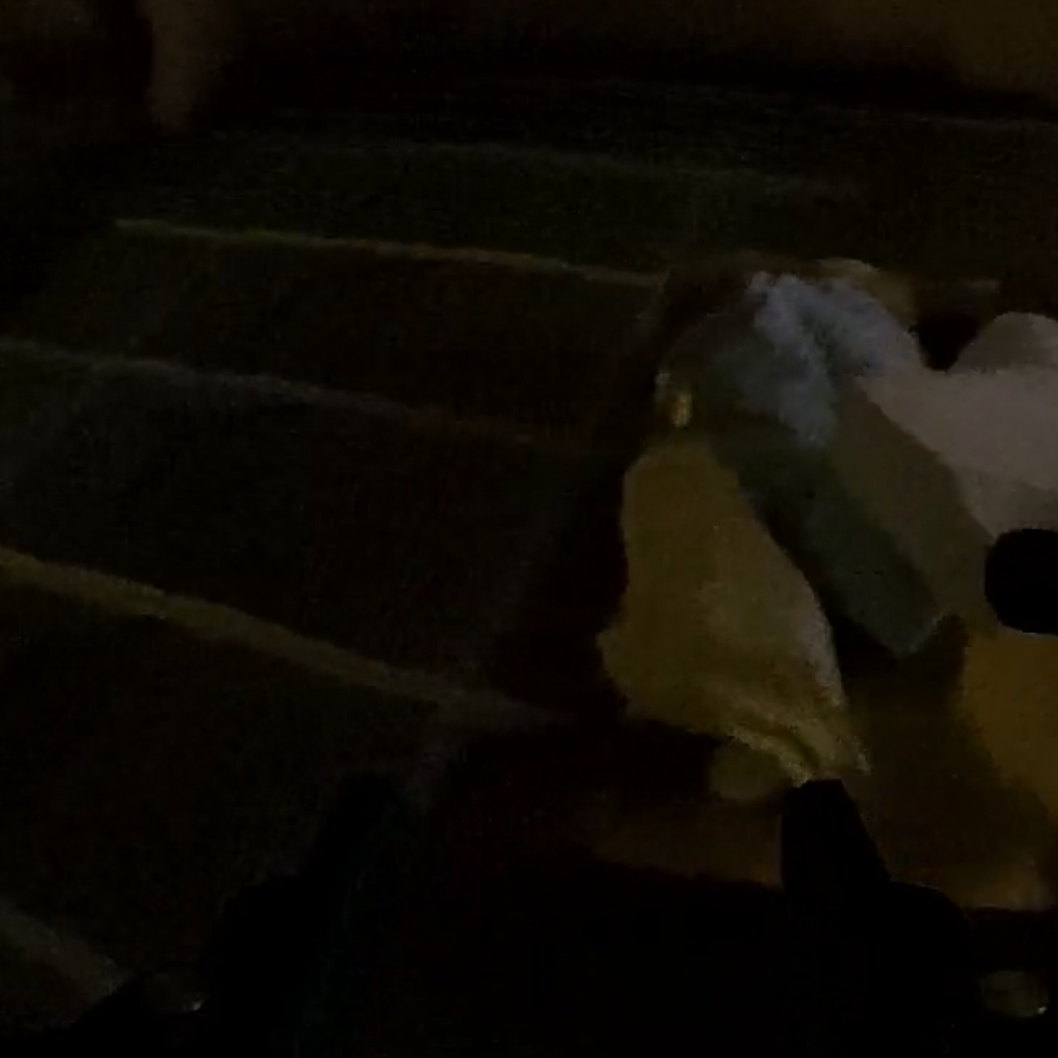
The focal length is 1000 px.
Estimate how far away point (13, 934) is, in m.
0.222
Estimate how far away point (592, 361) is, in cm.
38.1
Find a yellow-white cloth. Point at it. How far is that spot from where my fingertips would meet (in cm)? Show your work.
Where the fingertips would meet: pixel (601, 782), depth ≈ 13.1 cm
Yellow-white cloth: pixel (740, 647), depth ≈ 21.7 cm
Ahead = object depth - fingertip depth = 21.7 - 13.1 = 8.6 cm
Right of the fingertips ≈ 3.0 cm
Down from the fingertips ≈ -0.7 cm
Straight-line distance = √(ahead² + right² + down²) = √(8.6² + 3.0² + (-0.7)²) = 9.1 cm
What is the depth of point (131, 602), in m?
0.303
